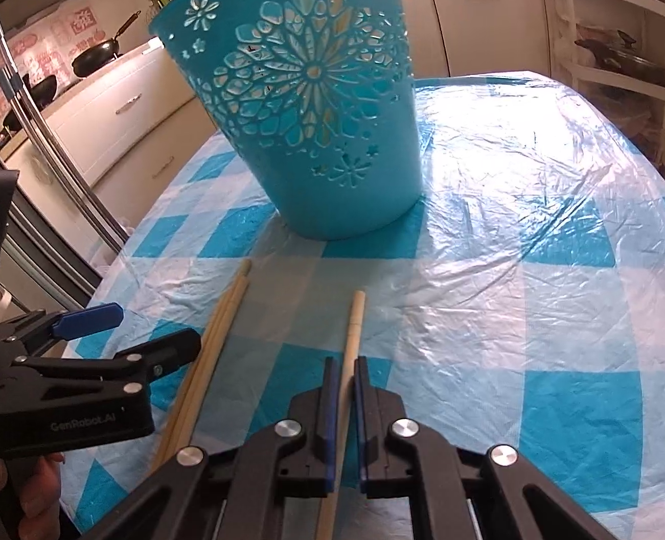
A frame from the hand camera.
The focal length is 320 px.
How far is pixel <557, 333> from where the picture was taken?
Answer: It's 10.5cm away.
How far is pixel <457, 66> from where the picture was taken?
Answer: It's 85.7cm away.
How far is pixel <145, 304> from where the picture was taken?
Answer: It's 21.5cm away.
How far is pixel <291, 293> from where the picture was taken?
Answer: It's 17.1cm away.
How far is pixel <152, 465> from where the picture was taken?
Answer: It's 12.1cm away.
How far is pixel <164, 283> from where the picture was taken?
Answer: It's 22.3cm away.
